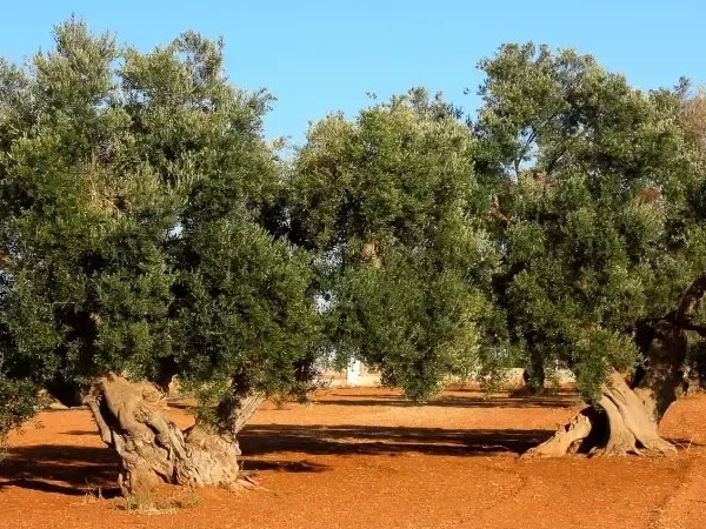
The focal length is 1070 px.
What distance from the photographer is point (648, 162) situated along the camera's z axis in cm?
2267

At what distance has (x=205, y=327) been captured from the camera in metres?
17.1

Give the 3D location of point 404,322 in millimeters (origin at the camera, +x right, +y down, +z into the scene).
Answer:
(898, 1021, 18753)

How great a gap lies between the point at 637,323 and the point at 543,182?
202 inches

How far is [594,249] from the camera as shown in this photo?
72.9 ft

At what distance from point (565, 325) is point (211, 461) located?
777 cm

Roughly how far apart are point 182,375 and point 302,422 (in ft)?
93.0

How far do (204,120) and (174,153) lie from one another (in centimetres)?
77

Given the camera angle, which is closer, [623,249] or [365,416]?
[623,249]

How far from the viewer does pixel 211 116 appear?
17789 mm

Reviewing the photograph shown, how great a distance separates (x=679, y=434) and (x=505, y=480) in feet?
44.9

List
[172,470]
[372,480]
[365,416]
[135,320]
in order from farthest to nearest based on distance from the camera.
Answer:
[365,416], [372,480], [172,470], [135,320]

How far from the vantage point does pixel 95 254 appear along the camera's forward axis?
17.2 metres

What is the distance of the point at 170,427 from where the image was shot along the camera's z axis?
19.9m

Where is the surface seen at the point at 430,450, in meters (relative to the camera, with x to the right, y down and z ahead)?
(2.22, 5.38, 30.81)

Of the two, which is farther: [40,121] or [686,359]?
[686,359]

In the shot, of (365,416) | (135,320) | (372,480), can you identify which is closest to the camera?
(135,320)

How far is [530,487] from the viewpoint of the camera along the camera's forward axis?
21.8 m

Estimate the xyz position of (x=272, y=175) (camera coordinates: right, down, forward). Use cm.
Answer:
(-137, -151, 1836)

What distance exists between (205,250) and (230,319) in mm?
1173

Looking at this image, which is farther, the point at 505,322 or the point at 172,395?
the point at 172,395

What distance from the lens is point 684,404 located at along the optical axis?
5297 cm

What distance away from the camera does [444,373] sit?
1966cm
